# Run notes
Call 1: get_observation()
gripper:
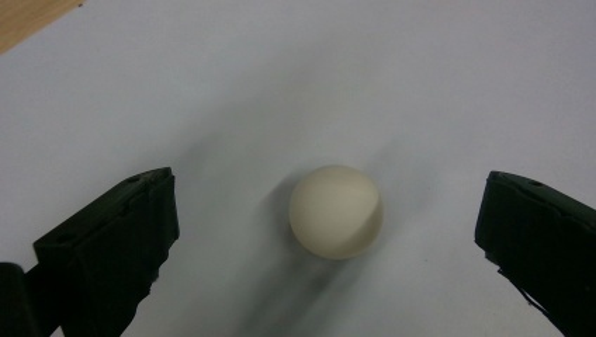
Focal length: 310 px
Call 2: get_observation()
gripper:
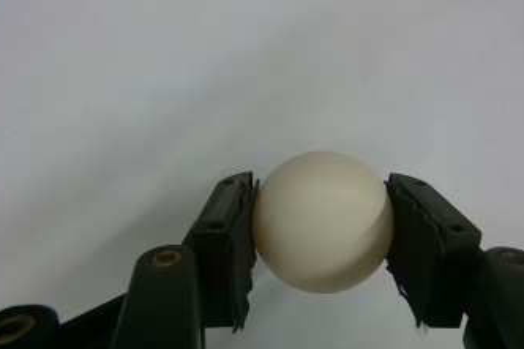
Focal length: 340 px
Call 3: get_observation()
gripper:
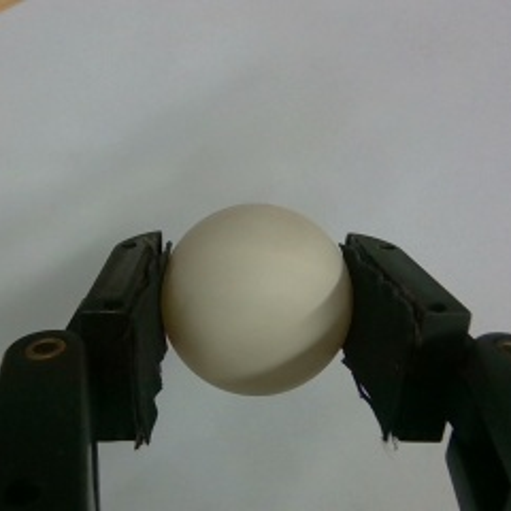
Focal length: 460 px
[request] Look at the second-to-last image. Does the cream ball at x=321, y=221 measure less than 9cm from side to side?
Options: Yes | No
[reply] Yes
